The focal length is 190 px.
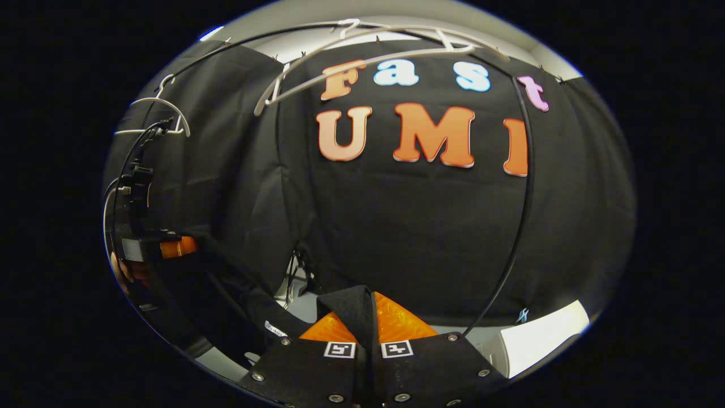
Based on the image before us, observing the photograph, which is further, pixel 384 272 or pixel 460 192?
pixel 384 272

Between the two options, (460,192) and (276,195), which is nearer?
(460,192)

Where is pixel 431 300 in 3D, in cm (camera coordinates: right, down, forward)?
(38.6, 59.1, 84.6)

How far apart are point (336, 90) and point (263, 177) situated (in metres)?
0.753

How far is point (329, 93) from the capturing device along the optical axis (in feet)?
2.885

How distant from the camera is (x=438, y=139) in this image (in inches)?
28.83

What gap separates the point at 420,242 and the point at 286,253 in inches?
30.75

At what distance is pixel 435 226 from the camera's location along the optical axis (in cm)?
80.9

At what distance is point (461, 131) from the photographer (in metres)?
0.675

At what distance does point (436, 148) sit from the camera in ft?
2.450

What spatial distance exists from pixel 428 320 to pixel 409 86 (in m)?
1.499

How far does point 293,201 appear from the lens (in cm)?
107.5

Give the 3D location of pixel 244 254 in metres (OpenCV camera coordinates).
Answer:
(-0.719, 0.317, 0.886)

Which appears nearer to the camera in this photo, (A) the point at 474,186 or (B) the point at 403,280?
(A) the point at 474,186

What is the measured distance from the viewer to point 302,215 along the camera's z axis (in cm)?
109.7

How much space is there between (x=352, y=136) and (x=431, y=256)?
2.698 feet

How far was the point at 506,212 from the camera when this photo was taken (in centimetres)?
66.4

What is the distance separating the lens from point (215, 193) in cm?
76.5

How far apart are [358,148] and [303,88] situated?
2.341 feet

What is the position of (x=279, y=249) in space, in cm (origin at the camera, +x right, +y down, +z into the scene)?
(-50.7, 27.9, 98.3)

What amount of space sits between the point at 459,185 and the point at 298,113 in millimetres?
1052
